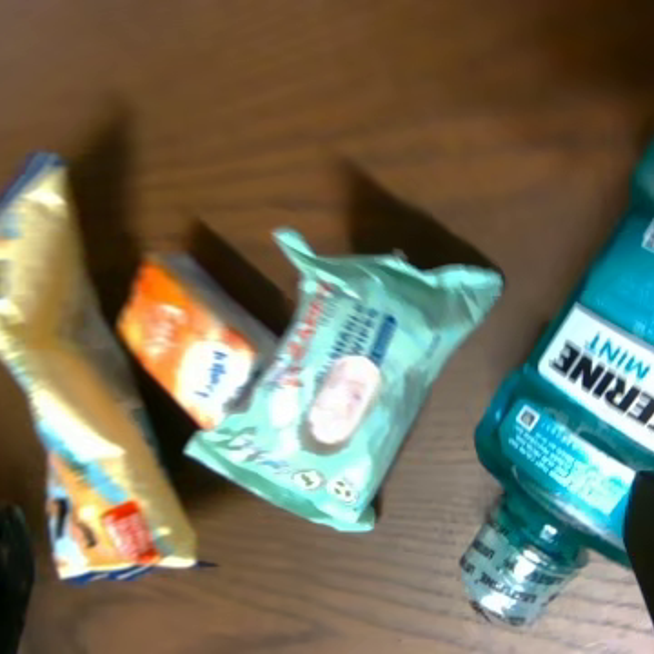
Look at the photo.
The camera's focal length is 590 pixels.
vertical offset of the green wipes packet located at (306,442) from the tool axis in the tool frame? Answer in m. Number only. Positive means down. 0.060
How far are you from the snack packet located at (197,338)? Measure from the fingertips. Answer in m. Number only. 0.166
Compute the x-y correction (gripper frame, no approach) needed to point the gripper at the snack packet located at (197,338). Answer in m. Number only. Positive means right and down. [-0.049, 0.039]
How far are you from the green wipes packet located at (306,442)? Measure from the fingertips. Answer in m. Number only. 0.125
